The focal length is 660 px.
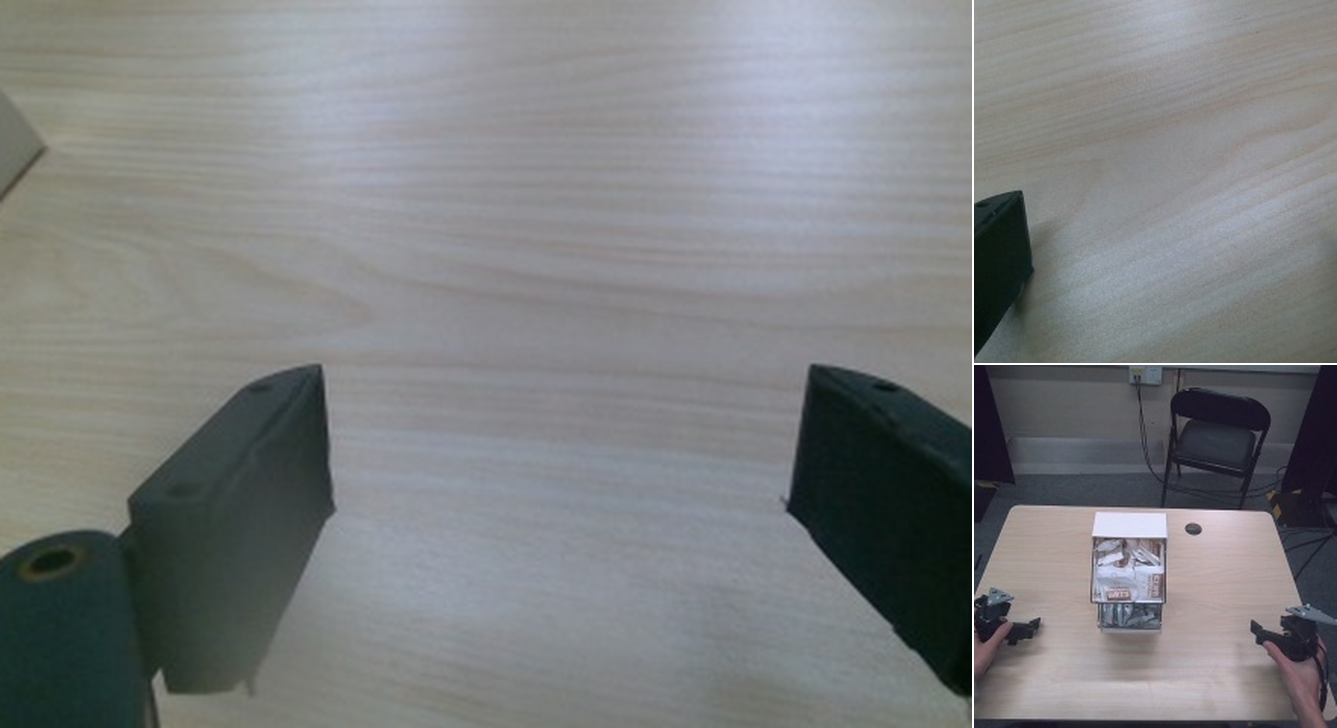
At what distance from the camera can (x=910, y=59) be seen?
22.4cm

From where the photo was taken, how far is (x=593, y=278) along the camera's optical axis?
19.1cm

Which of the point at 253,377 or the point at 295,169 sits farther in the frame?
the point at 295,169

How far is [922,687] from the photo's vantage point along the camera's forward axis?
12.8 centimetres

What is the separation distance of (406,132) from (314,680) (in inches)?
7.09

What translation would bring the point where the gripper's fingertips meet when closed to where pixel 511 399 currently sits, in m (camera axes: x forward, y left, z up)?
(0.062, 0.005, -0.003)

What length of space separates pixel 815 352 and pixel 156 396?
0.180 m

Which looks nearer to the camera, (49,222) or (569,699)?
(569,699)

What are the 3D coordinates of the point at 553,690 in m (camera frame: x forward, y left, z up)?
(0.136, -0.014, -0.068)

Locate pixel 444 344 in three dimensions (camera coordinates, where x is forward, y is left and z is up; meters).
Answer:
(0.186, 0.011, 0.006)

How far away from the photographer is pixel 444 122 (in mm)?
238

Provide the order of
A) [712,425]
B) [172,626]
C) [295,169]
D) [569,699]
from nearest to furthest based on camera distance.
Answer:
1. [172,626]
2. [569,699]
3. [712,425]
4. [295,169]

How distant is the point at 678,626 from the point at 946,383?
92mm

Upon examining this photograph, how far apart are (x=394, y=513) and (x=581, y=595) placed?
0.049m

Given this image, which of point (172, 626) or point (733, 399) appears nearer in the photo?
point (172, 626)

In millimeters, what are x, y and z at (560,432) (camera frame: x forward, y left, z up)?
(167, -19, -17)

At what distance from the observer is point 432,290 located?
19.6 cm

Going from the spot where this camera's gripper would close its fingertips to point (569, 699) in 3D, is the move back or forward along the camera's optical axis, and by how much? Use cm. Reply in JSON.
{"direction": "forward", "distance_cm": 2.3}

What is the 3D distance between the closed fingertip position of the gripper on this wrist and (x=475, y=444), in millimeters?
59

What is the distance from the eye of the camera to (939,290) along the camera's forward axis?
174 millimetres

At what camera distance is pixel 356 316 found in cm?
19.5

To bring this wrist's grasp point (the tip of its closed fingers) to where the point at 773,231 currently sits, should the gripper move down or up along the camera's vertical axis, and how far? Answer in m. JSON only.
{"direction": "up", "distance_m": 0.045}

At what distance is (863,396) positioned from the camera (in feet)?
0.281

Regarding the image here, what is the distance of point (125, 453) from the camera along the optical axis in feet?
0.591

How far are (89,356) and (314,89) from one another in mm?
133

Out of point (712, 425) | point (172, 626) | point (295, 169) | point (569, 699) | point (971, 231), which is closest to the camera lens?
point (172, 626)

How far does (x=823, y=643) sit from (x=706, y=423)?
54mm
